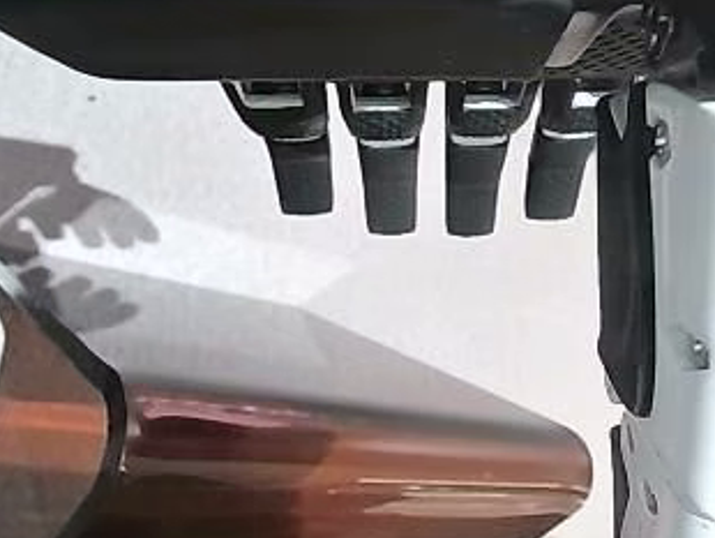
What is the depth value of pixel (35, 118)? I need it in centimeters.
I'd estimate 55.1 cm.
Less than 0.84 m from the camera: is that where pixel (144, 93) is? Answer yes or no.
Yes.
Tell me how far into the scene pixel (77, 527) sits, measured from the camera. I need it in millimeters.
Around 251 mm.
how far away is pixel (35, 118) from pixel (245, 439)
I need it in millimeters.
It's about 380 mm.
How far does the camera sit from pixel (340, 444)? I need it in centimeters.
The camera is 28.5 cm from pixel (340, 444).
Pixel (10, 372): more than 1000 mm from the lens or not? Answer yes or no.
No.
